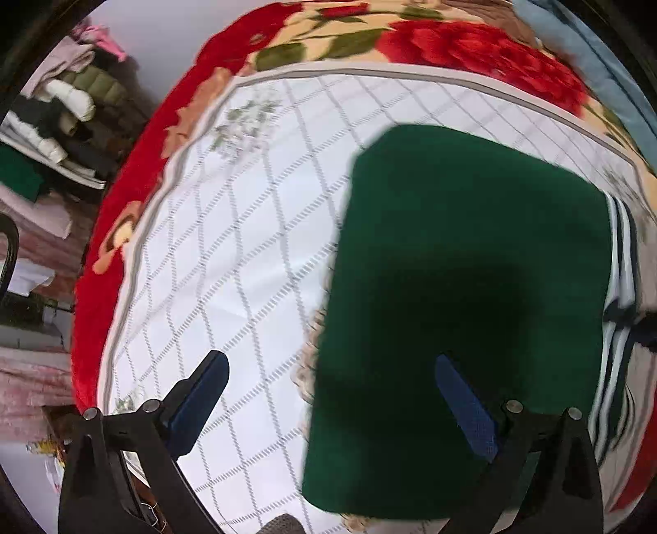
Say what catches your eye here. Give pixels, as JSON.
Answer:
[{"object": "green garment", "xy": [472, 266]}]

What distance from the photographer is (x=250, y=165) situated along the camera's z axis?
0.277m

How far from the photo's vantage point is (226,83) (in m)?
0.370

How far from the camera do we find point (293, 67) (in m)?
0.328

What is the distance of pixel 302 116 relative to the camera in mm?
282

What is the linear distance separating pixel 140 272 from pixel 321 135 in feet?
1.014

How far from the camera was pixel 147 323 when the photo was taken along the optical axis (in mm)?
262

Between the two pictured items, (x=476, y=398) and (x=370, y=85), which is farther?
(x=370, y=85)

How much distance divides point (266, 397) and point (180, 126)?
488mm

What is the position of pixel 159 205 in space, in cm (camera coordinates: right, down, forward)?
(-25.6, -10.9, 30.8)

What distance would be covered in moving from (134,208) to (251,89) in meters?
0.292

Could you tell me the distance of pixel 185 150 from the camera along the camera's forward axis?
32.7 centimetres

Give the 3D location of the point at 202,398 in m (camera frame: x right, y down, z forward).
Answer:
(-0.047, 0.045, 0.077)

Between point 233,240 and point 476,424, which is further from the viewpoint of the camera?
point 233,240

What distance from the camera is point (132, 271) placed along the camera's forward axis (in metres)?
0.292

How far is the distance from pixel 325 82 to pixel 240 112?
141 millimetres

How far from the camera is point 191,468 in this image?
20.7cm
